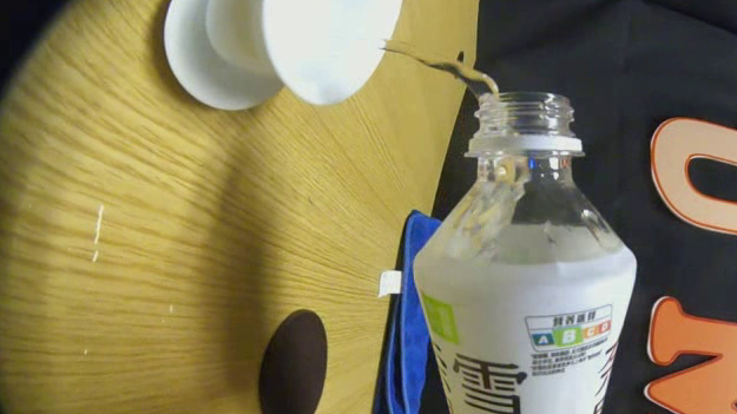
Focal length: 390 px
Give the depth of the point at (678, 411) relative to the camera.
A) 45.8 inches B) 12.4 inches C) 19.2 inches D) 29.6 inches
B) 12.4 inches
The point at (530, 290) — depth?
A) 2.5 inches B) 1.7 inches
A) 2.5 inches
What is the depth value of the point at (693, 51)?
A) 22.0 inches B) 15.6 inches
A) 22.0 inches
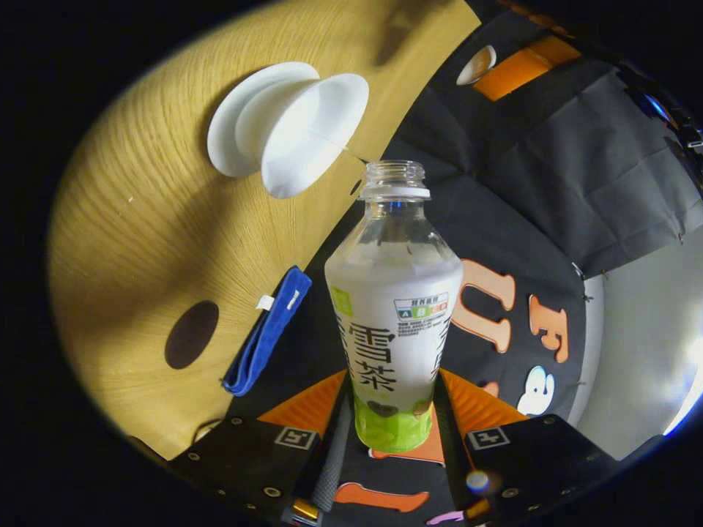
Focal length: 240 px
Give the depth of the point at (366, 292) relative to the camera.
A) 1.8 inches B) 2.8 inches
B) 2.8 inches
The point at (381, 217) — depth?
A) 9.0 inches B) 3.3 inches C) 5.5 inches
B) 3.3 inches
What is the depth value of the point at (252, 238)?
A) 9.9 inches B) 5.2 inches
A) 9.9 inches
